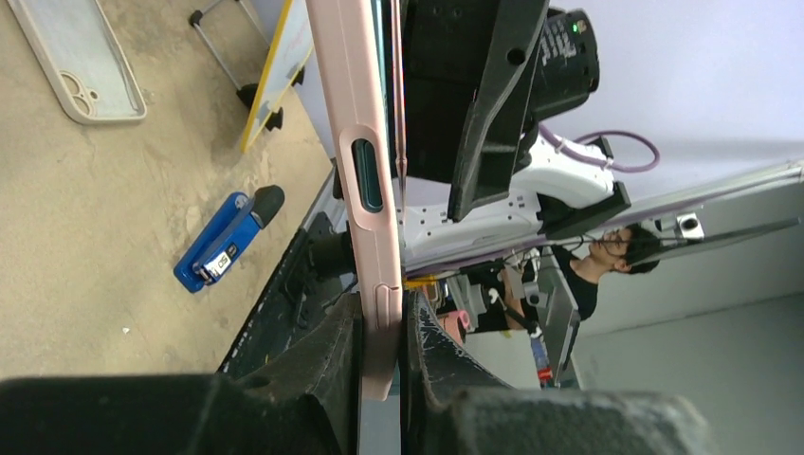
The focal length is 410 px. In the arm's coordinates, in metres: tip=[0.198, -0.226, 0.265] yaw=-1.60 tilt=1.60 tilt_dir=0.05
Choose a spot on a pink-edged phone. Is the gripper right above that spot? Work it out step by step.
Pink-edged phone: at (365, 142)
Where the gripper would land: left of the image
Gap right in the image ~ -0.068 m (measured parallel to the ground, though from here the point appears right of the landing spot)
Gap up in the image ~ -0.014 m
Image right, in the arm's axes = (cos(yaw), sin(yaw)) = (cos(-1.60), sin(-1.60)) = (-0.029, -1.000)
Image up, in the arm's axes = (-sin(yaw), cos(yaw)) = (1.000, -0.029)
Move = gap right * image right + gap up * image up = -0.068 * (-0.029, -1.000) + (-0.014) * (1.000, -0.029) = (-0.012, 0.068) m
New position = tip + move = (0.198, -0.226) + (-0.012, 0.068) = (0.186, -0.158) m
Distance to move = sqrt((-0.012)**2 + 0.068**2) = 0.069 m
Lined up (within 0.02 m)? 0.069 >= 0.02, so no
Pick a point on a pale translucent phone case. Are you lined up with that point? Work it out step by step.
Pale translucent phone case: at (76, 57)
Where the gripper would land: left of the image
Gap right in the image ~ -0.102 m (measured parallel to the ground, though from here the point appears right of the landing spot)
Gap up in the image ~ 0.257 m
Image right, in the arm's axes = (cos(yaw), sin(yaw)) = (cos(-1.60), sin(-1.60)) = (-0.029, -1.000)
Image up, in the arm's axes = (-sin(yaw), cos(yaw)) = (1.000, -0.029)
Move = gap right * image right + gap up * image up = -0.102 * (-0.029, -1.000) + 0.257 * (1.000, -0.029) = (0.260, 0.095) m
New position = tip + move = (0.198, -0.226) + (0.260, 0.095) = (0.458, -0.131) m
Distance to move = sqrt(0.260**2 + 0.095**2) = 0.277 m
Lined up (within 0.02 m)? 0.277 >= 0.02, so no
